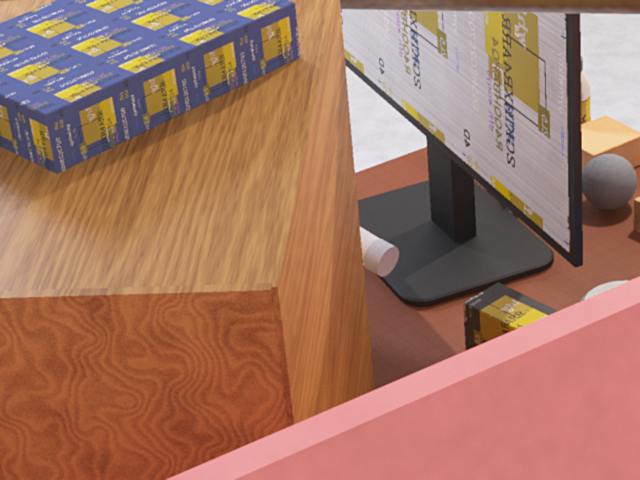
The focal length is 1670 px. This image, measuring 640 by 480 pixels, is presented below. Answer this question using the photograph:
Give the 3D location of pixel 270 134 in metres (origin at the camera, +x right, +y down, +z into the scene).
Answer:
(-0.032, -0.067, 1.064)

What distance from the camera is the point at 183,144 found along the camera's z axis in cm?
106.3

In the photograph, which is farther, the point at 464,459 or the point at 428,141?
the point at 428,141

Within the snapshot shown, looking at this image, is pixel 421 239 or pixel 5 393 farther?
pixel 421 239

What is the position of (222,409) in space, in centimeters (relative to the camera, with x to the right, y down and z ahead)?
(-5.5, 9.6, 94.6)

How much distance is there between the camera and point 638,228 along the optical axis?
1.715m

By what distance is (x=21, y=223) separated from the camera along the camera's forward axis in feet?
3.254

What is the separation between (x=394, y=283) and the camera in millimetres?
1654

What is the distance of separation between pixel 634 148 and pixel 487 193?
17.4cm

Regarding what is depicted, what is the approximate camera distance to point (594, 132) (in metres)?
1.836

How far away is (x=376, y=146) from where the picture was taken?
381.3 centimetres

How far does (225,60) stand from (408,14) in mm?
552

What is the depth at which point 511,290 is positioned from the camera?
1319 mm

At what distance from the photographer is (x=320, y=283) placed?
110.0cm

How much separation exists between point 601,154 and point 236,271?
94.9 cm

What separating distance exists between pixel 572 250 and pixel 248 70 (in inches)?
16.73

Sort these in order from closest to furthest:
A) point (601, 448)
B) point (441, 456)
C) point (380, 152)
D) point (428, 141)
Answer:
point (441, 456), point (601, 448), point (428, 141), point (380, 152)
